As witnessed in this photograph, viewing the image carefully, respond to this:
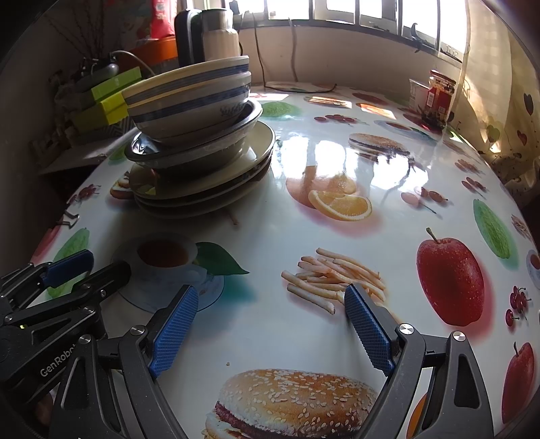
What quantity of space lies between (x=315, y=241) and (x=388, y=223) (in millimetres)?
66

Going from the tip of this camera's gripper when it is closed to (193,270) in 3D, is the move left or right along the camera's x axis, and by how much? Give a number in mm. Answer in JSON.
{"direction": "left", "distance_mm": 53}

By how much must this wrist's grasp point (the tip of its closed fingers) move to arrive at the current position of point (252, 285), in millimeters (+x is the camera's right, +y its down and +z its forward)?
(-12, -2, -4)

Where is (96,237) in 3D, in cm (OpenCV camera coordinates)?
(-17.9, 0.8, 15.9)

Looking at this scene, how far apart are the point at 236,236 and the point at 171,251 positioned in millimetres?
52

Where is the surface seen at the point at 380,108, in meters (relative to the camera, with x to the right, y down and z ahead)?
(0.244, -0.266, 0.351)

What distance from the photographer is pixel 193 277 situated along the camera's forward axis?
0.428ft

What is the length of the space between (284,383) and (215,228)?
11.7 cm

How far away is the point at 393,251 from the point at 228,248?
120 millimetres

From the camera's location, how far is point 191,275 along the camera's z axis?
131mm

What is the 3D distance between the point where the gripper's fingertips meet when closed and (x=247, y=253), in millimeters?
28

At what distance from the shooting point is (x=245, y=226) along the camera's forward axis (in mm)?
155

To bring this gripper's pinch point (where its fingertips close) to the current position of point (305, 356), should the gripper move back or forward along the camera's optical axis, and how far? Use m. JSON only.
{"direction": "back", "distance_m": 0.033}

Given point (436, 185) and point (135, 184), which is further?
point (436, 185)

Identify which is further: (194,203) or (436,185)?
(436,185)

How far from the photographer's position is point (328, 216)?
0.16 m

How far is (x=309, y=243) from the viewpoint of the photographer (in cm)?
14.3

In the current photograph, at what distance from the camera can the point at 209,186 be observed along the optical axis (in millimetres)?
135

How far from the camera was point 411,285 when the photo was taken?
115 mm

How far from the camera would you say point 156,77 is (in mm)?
88

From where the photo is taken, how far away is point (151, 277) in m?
0.13

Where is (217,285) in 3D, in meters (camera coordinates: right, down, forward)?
(-0.033, 0.035, 0.126)

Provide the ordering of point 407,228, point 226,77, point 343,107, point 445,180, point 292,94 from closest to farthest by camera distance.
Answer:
1. point 226,77
2. point 407,228
3. point 445,180
4. point 343,107
5. point 292,94

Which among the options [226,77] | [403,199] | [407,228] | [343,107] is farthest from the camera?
[343,107]

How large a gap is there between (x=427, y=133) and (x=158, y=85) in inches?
16.73

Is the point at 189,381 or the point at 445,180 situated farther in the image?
the point at 445,180

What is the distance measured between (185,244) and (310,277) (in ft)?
0.31
